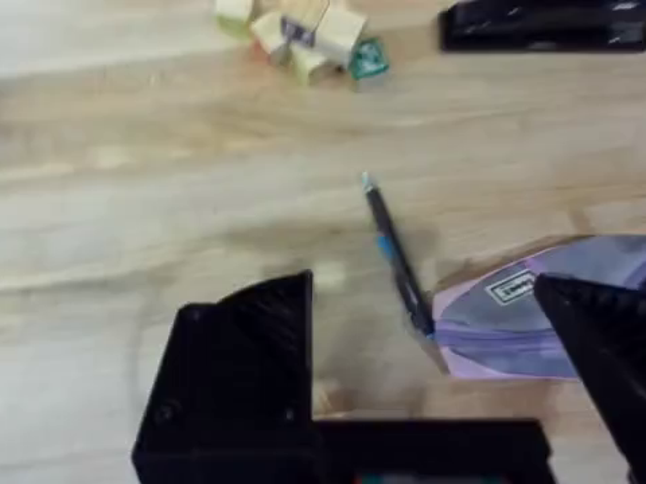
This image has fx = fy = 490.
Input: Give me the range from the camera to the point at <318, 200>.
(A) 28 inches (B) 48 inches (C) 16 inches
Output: (C)
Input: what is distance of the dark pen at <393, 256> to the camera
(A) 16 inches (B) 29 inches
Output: (A)
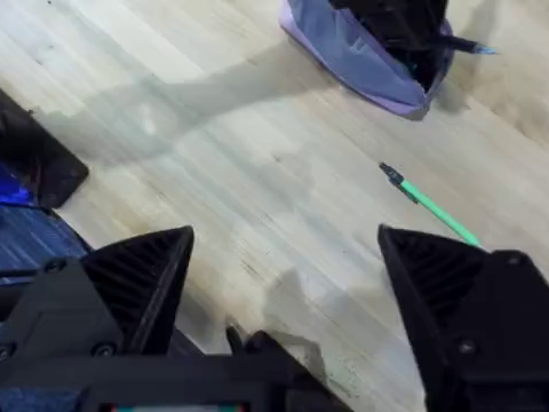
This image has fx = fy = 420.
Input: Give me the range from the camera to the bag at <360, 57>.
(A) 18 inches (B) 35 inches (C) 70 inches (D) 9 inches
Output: (A)
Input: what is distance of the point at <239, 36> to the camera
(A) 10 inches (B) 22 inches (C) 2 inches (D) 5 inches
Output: (B)
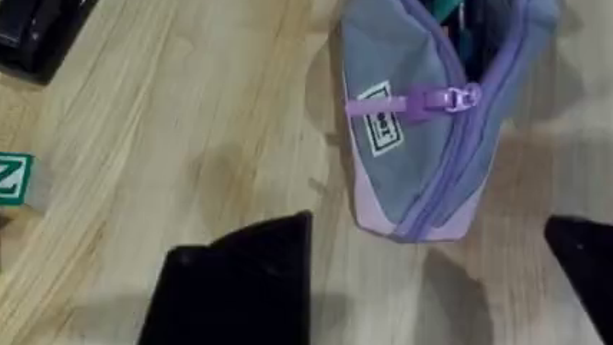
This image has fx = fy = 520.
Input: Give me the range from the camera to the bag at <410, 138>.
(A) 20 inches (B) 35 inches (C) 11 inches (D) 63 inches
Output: (C)
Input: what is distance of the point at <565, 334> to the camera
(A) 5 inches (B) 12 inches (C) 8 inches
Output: (B)
